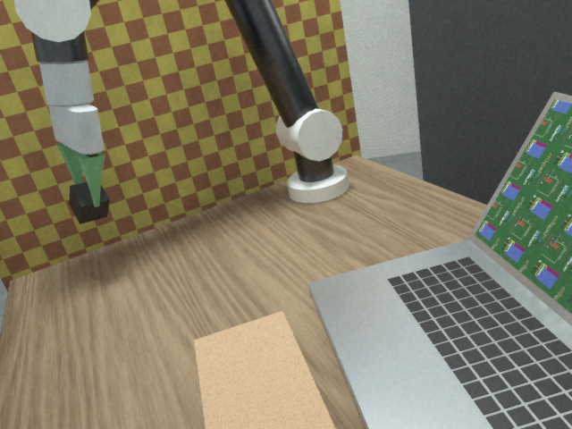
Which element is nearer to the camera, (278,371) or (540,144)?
(278,371)

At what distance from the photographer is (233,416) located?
17.08 inches

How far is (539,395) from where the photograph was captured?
0.414 meters

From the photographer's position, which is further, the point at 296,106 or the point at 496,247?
the point at 296,106

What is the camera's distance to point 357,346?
1.688 feet

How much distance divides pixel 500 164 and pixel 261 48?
0.534 metres

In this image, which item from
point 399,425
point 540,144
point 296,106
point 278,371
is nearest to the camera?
point 399,425

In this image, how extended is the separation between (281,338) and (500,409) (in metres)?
0.220

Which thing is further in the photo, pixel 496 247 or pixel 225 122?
pixel 225 122

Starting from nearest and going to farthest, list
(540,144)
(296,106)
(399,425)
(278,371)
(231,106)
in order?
1. (399,425)
2. (278,371)
3. (540,144)
4. (296,106)
5. (231,106)

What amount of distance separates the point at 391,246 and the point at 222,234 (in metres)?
0.308

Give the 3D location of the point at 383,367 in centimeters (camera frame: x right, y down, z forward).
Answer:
(9.8, 15.4, 48.0)

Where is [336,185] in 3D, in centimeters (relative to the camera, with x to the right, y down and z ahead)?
(9.3, -5.4, 88.3)

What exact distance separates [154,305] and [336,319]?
28.1cm

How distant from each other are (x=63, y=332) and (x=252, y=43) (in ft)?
1.723

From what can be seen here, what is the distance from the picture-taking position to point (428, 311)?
0.542 metres

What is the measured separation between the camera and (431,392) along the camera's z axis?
44.1 cm

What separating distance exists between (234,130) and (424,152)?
49.8cm

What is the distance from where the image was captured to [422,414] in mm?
422

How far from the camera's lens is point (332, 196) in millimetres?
886

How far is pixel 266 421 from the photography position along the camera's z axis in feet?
1.382

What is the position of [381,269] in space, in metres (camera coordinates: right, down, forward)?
(0.127, 0.073, 0.636)

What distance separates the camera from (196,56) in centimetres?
87.0
